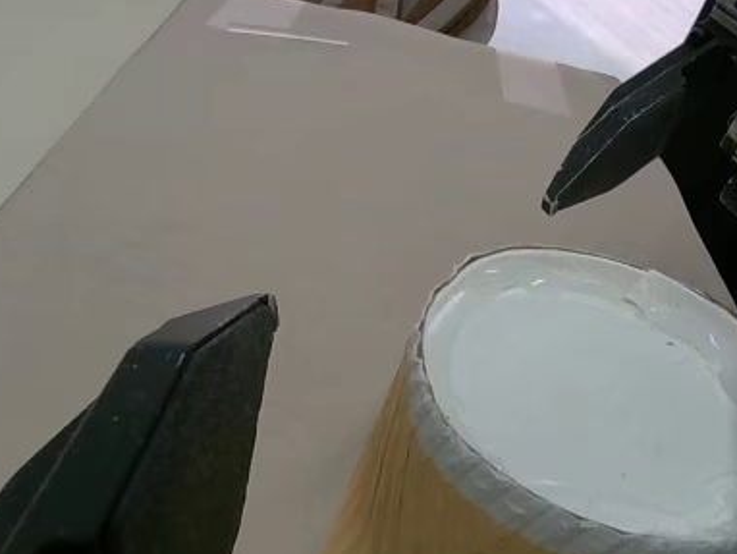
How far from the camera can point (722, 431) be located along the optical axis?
83 mm

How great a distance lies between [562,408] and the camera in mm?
87

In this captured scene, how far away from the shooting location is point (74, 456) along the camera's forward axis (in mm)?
67

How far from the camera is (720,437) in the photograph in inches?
3.25

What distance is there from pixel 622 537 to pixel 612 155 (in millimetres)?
130

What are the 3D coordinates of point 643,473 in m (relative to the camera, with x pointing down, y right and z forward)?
(0.021, 0.030, 0.080)

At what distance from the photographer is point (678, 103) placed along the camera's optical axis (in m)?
0.19

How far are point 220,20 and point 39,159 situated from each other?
247 millimetres

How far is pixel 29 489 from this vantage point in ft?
0.21

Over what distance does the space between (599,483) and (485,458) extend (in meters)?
0.01

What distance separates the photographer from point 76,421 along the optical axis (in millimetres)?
72

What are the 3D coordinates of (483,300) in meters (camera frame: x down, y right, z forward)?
(0.003, 0.016, 0.102)

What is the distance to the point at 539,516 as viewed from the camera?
3.01 inches

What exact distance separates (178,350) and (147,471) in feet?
0.05

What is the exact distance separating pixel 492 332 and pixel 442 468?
0.02 metres

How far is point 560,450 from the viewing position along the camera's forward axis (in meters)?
0.08

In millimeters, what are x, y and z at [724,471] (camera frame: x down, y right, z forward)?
(21, 39, 79)

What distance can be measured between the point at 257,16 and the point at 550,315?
0.57 metres
